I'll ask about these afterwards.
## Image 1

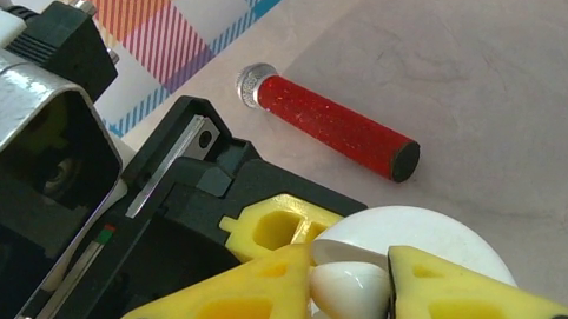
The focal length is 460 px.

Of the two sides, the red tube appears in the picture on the right.
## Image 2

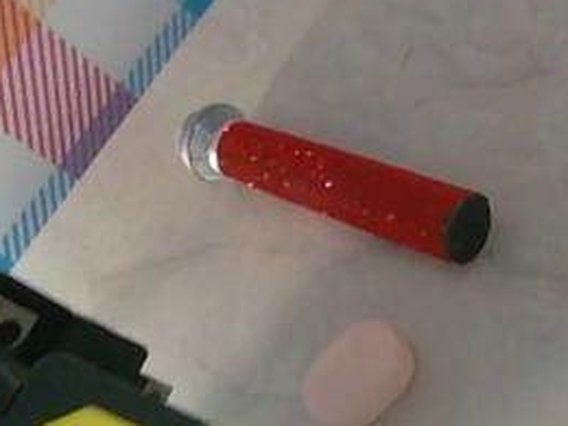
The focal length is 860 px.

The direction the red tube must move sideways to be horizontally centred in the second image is left.
